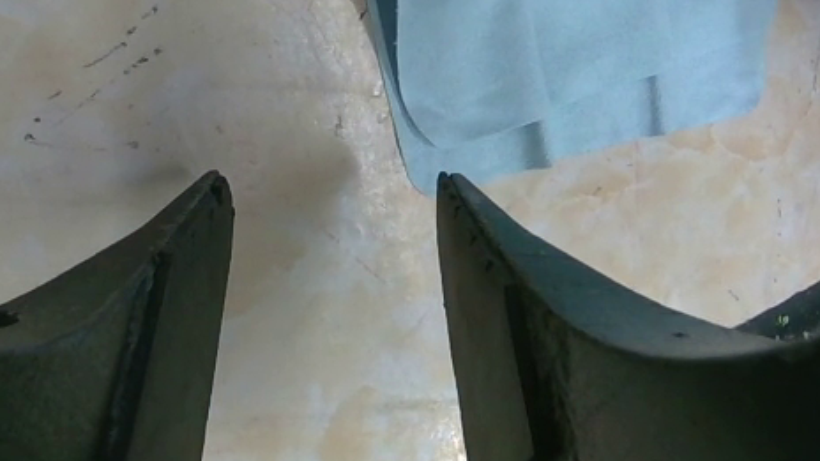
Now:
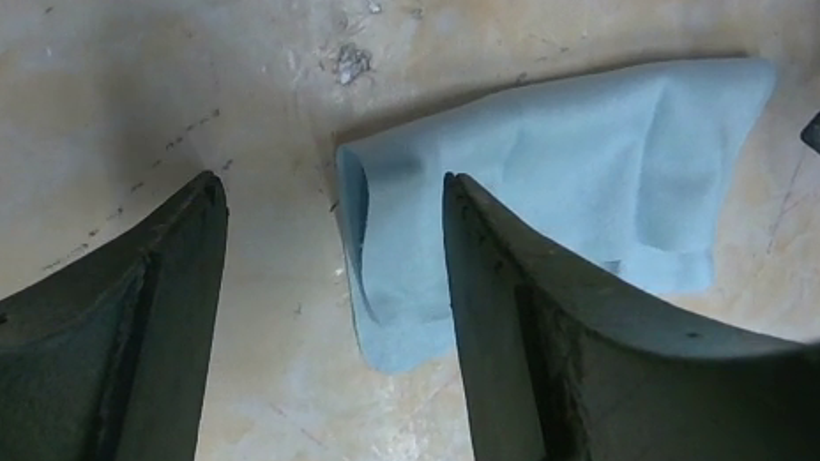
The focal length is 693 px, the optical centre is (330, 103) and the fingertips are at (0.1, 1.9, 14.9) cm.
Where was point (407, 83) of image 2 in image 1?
out of view
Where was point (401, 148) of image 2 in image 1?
out of view
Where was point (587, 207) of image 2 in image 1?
[615, 23]
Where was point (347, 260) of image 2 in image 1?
[383, 72]
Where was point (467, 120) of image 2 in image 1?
out of view
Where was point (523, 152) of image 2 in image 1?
out of view
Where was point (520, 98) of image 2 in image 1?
out of view
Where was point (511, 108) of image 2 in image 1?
out of view
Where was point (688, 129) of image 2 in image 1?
out of view
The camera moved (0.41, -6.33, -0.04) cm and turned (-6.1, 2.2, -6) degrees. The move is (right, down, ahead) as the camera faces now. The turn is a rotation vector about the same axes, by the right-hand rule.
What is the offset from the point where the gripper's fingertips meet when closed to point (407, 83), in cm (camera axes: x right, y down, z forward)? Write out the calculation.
Match in image 1: out of view, so can't triangulate
Estimated depth ≈ 16.6 cm
Right of the camera = (x − centre x) × depth ÷ focal length = (407 − 330) × 16.6 ÷ 693 = 1.8 cm
Down from the camera = (y − centre y) × depth ÷ focal length = (83 − 103) × 16.6 ÷ 693 = -0.5 cm
From the fingertips = (right, down, depth) − fingertips = (1.8, -0.5, 16.6) − (0.1, 1.9, 14.9) = (1.7, -2.4, 1.7) cm
If I closed now, would that point be between the fingertips? no
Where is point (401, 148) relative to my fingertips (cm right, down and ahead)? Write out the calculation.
Match in image 1: out of view, so can't triangulate
Estimated depth ≈ 15.7 cm
Right of the camera = (x − centre x) × depth ÷ focal length = (401 − 330) × 15.7 ÷ 693 = 1.6 cm
Down from the camera = (y − centre y) × depth ÷ focal length = (148 − 103) × 15.7 ÷ 693 = 1.0 cm
From the fingertips = (right, down, depth) − fingertips = (1.6, 1.0, 15.7) − (0.1, 1.9, 14.9) = (1.5, -0.9, 0.8) cm
If I closed now, would that point be between the fingertips? maybe
